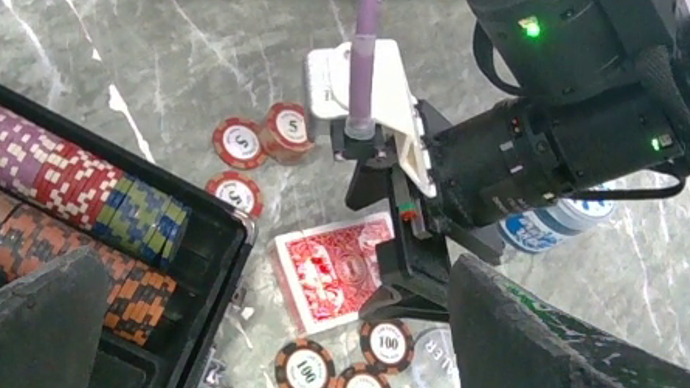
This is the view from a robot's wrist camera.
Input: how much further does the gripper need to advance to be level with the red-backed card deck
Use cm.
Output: 15.9 cm
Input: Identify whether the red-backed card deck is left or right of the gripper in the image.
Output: right
